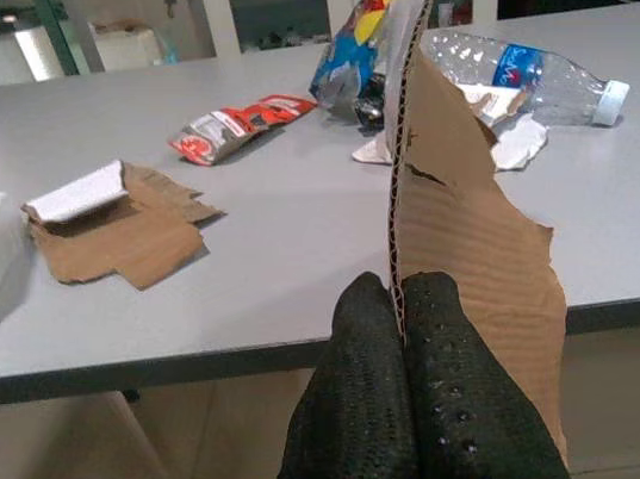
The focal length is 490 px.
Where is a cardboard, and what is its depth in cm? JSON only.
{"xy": [141, 236], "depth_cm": 28.3}
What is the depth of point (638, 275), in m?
0.213
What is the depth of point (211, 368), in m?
0.214
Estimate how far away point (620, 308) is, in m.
0.204
